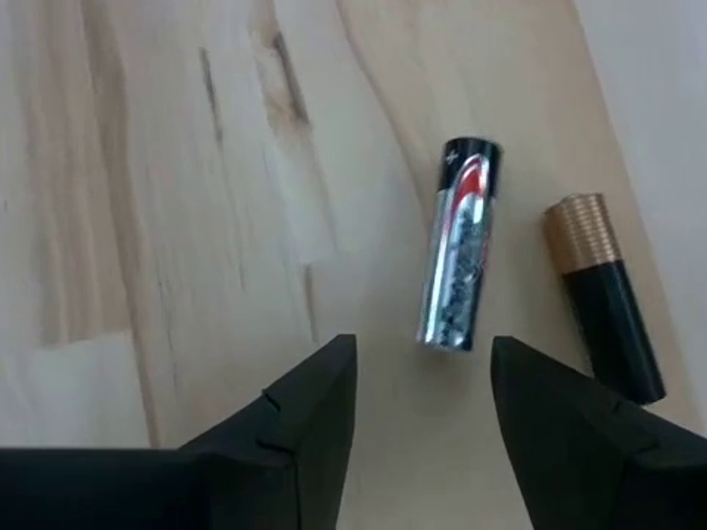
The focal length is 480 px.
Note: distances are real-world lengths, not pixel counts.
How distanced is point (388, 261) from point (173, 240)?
0.054 metres

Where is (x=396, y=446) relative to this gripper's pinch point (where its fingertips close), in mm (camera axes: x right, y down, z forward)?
(-6, 23, 4)

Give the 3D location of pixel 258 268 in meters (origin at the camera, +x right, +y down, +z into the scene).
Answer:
(-0.024, 0.001, 0.120)

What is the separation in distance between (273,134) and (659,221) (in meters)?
0.101

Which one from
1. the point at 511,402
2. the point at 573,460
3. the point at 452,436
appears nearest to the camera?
the point at 573,460

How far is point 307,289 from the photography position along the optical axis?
0.391 ft

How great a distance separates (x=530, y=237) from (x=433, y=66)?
2.03 inches

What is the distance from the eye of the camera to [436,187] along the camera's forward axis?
120 millimetres

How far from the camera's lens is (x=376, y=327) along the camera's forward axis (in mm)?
117

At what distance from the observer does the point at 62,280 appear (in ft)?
0.404

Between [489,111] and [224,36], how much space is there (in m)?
0.073

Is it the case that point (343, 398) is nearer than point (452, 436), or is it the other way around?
point (343, 398)

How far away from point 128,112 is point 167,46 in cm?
2.1

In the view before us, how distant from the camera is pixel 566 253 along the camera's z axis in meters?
0.109

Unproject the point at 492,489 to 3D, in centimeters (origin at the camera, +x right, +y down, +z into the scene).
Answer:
(3.3, 5.3, 11.0)

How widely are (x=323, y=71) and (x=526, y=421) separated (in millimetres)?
98

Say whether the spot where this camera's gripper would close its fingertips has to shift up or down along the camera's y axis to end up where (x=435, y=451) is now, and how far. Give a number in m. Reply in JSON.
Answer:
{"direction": "down", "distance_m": 0.024}

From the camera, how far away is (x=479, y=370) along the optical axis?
114 mm

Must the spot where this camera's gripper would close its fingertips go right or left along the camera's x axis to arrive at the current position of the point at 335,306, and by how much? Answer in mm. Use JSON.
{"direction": "left", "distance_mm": 21}

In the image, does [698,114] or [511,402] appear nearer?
[511,402]

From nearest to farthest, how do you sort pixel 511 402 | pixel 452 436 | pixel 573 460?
pixel 573 460 → pixel 511 402 → pixel 452 436

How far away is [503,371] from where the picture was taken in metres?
0.091

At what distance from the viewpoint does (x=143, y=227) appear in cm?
12.4

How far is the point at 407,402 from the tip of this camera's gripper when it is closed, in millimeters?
14

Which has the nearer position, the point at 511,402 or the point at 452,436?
the point at 511,402

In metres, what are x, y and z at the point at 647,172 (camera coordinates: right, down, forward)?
(0.075, -0.024, 0.118)

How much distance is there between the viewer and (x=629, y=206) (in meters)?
0.117
